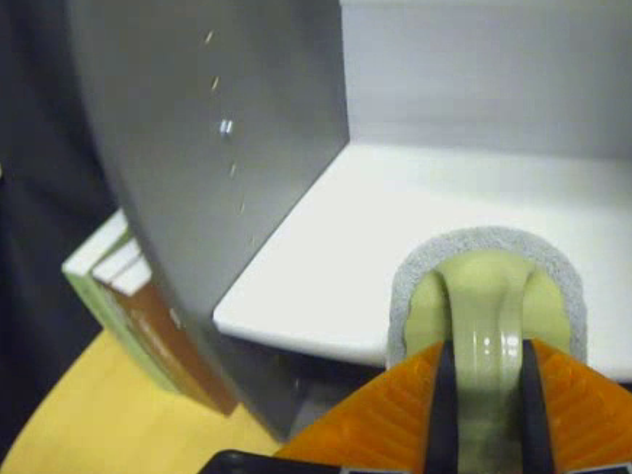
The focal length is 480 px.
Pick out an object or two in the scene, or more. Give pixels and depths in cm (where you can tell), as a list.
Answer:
- open grey cabinet (170,47): 24.4 cm
- white bottom shelf (562,220): 34.7 cm
- light wooden tabletop (128,470)
- speckled grey outer band (488,242)

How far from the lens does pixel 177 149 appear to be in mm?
273

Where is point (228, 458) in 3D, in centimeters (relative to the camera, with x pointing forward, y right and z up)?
(8.9, -2.3, -5.2)

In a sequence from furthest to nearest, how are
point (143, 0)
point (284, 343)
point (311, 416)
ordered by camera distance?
point (311, 416), point (284, 343), point (143, 0)

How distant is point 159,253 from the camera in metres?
0.27

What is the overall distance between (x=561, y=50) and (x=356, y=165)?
239mm

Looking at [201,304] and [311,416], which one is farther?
[311,416]

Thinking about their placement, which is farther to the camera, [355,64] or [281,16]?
[355,64]

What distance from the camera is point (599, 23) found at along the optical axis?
33.0 centimetres

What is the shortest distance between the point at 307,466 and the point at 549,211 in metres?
0.34

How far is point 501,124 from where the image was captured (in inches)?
17.37

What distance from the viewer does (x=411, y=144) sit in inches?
19.57

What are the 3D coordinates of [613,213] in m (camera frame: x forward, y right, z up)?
(0.340, 0.244, 0.016)

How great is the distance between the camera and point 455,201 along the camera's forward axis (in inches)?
15.52

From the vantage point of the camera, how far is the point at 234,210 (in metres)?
0.34

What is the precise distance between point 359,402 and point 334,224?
0.900 ft

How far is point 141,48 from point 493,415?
24.3 centimetres

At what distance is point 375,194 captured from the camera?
16.61 inches
